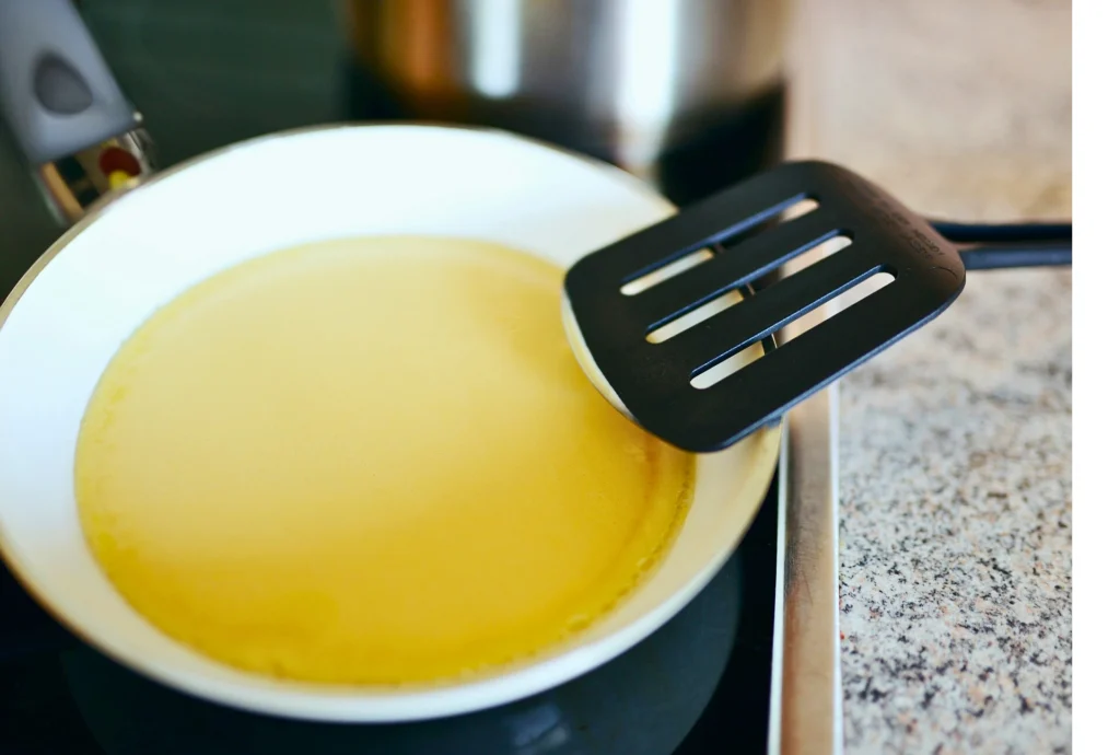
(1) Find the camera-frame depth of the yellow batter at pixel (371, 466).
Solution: 38.4 cm
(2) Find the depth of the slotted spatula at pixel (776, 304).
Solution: 37.9 cm
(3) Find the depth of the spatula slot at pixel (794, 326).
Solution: 40.8 cm
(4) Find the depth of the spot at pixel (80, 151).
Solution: 45.6 cm
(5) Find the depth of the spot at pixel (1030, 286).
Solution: 46.9 cm
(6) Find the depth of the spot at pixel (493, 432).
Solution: 39.5 cm
